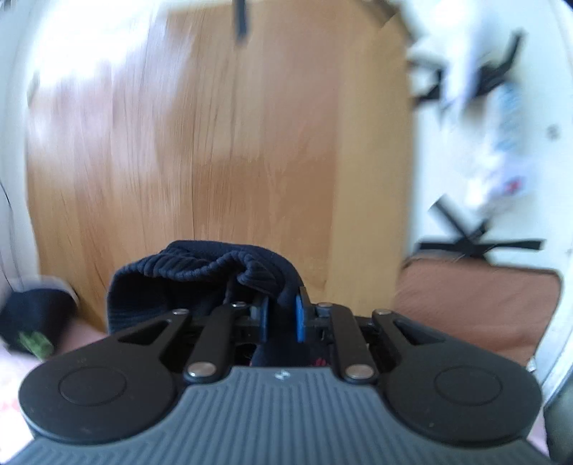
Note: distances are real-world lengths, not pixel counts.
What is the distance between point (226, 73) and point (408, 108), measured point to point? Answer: 10.1in
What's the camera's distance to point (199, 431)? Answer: 1.5in
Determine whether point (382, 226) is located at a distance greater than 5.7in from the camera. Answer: Yes
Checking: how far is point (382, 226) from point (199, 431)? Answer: 12.6in
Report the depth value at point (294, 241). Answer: 13.0in
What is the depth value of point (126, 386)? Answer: 1.8in
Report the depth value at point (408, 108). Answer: 11.2in
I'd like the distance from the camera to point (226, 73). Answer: 12.5in
